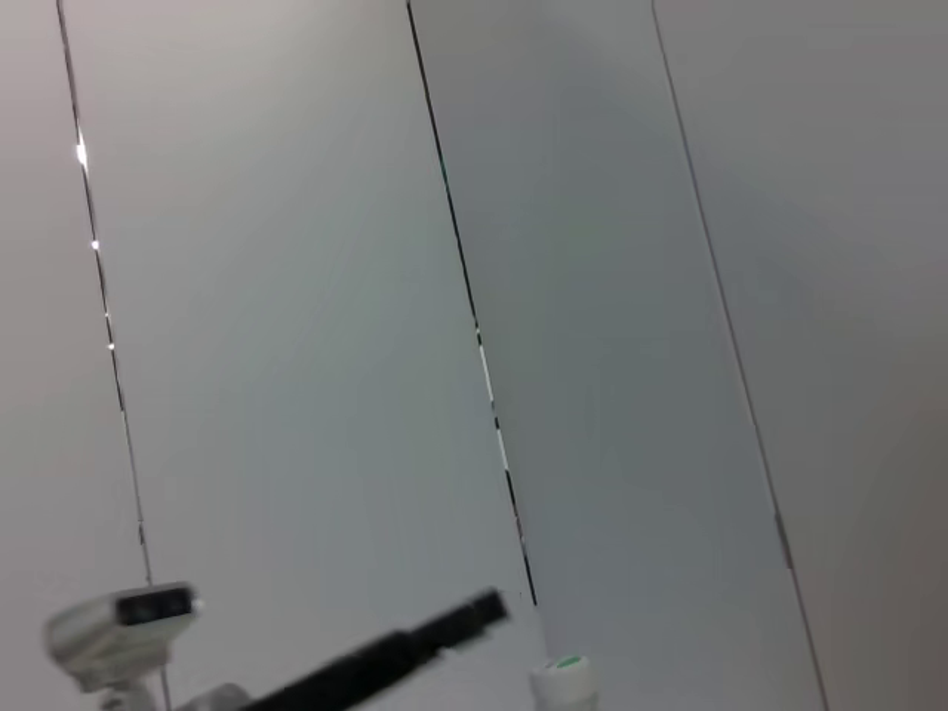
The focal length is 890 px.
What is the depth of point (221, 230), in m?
0.97
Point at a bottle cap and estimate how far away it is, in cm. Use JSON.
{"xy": [562, 677], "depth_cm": 44.3}
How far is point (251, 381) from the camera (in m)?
0.96
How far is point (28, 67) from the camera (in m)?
0.94
